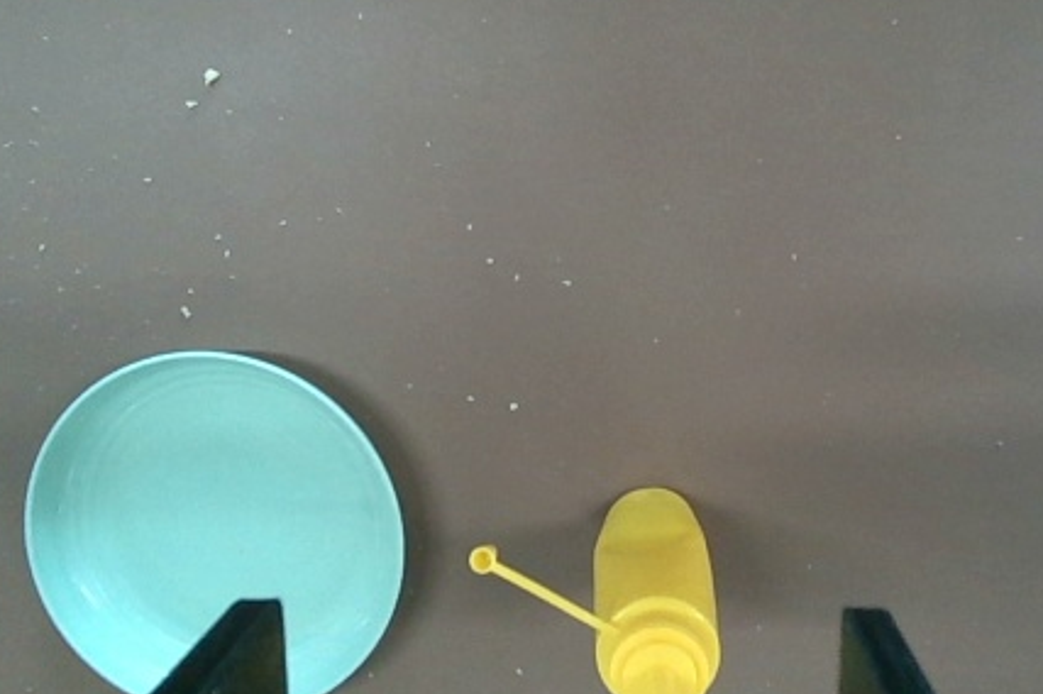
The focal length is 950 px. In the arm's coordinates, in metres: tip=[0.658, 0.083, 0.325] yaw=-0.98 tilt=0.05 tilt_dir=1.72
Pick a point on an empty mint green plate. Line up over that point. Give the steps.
Empty mint green plate: pixel (213, 526)
Going straight down, the gripper lands at: (636, 336)
Gap right in the picture ≈ -0.229 m
Gap up in the picture ≈ -0.102 m
Picture right, in the arm's axes = (cos(yaw), sin(yaw)) = (cos(-0.98), sin(-0.98)) = (0.557, -0.830)
Picture up, in the arm's axes = (-sin(yaw), cos(yaw)) = (0.830, 0.557)
Move = gap right * picture right + gap up * picture up = -0.229 * (0.557, -0.830) + (-0.102) * (0.830, 0.557) = (-0.212, 0.133) m
Target = tip + move = (0.658, 0.083) + (-0.212, 0.133) = (0.446, 0.216) m
Length of the move = sqrt((-0.212)^2 + 0.133^2) = 0.250 m
Already lined up (within 0.02 m)? 0.250 >= 0.02, so no
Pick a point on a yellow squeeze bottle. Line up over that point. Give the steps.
Yellow squeeze bottle: pixel (655, 607)
Going straight down, the gripper lands at: (636, 336)
Gap right in the picture ≈ 0.011 m
Gap up in the picture ≈ -0.081 m
Picture right, in the arm's axes = (cos(yaw), sin(yaw)) = (cos(-0.98), sin(-0.98)) = (0.557, -0.830)
Picture up, in the arm's axes = (-sin(yaw), cos(yaw)) = (0.830, 0.557)
Move = gap right * picture right + gap up * picture up = 0.011 * (0.557, -0.830) + (-0.081) * (0.830, 0.557) = (-0.061, -0.054) m
Target = tip + move = (0.658, 0.083) + (-0.061, -0.054) = (0.597, 0.029) m
Length of the move = sqrt((-0.061)^2 + (-0.054)^2) = 0.081 m
Already lined up (within 0.02 m)? 0.081 >= 0.02, so no
